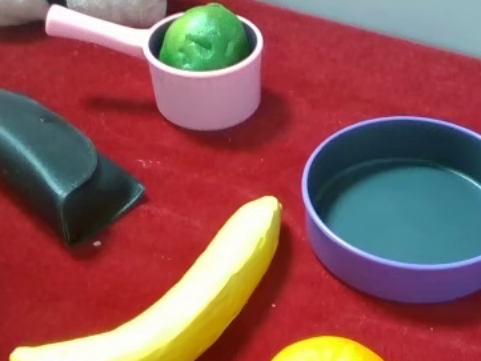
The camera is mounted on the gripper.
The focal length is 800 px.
the lime width	65 mm
the lime distance to camera	581 mm
